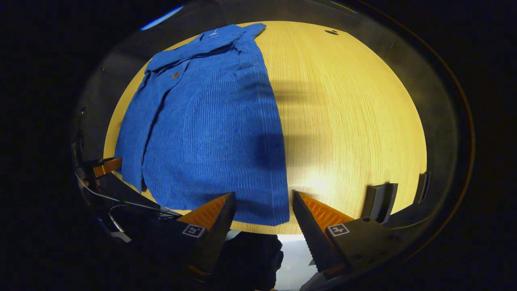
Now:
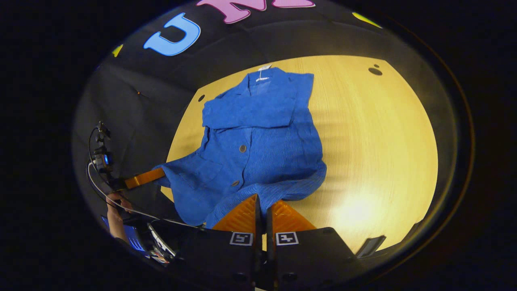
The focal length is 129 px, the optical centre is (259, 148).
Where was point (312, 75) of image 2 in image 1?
[264, 24]
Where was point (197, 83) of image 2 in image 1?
[155, 51]
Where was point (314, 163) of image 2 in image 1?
[253, 66]
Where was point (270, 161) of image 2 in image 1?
[200, 77]
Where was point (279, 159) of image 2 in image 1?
[212, 72]
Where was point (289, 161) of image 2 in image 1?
[223, 71]
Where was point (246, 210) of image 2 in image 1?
on the gripper
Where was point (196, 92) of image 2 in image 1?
[151, 58]
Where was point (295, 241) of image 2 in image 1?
on the gripper
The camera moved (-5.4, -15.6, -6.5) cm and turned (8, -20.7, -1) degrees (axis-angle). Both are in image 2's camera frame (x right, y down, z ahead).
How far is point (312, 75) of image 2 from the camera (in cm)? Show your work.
Same point in image 1: (264, 24)
Lens distortion: too large to triangulate
Depth by eye ≈ 33.1 cm
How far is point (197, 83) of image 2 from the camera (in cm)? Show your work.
Same point in image 1: (155, 51)
Lens distortion: too large to triangulate
Depth by eye ≈ 68.6 cm
